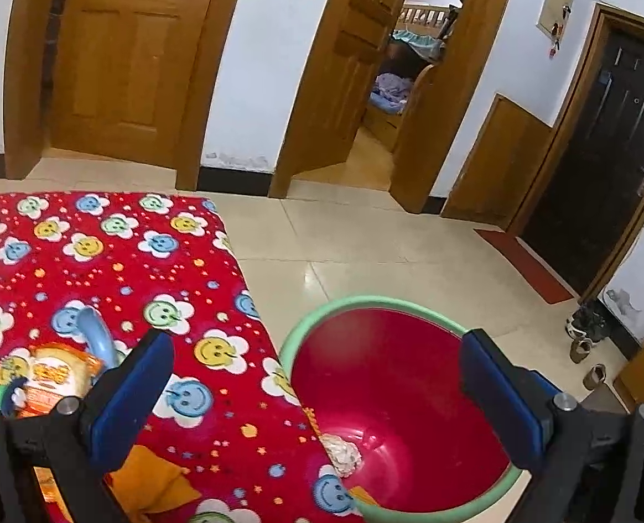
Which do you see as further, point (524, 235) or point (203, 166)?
point (524, 235)

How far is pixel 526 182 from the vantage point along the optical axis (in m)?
2.192

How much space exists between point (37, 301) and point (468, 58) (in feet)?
6.601

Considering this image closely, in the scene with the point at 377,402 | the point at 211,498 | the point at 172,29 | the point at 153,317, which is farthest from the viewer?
the point at 172,29

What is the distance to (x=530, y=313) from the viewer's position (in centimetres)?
151.0

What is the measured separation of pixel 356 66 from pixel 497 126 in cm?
96.0

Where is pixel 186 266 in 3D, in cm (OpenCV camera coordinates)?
(-11.9, 0.6, 28.3)

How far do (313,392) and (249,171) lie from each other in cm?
128.8

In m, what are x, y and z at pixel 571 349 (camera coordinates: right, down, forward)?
(1.240, 0.466, 1.323)

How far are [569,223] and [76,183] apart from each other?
3002 mm

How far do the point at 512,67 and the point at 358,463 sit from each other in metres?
2.126

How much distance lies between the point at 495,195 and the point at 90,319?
249.8 cm

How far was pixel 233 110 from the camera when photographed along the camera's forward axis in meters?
1.299

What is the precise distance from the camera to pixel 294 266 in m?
1.271

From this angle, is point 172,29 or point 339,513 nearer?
point 339,513

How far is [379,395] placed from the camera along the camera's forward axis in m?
0.433

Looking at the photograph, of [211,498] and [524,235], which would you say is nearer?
[211,498]

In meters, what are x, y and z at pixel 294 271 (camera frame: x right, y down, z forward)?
(-0.100, 0.038, 1.244)

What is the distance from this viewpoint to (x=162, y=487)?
0.421 feet

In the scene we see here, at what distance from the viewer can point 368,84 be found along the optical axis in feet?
6.728

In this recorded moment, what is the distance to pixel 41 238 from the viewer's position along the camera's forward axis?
23.5 centimetres

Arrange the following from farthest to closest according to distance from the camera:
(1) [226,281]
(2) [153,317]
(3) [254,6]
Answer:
(3) [254,6], (1) [226,281], (2) [153,317]

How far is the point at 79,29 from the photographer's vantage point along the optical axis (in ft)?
3.353
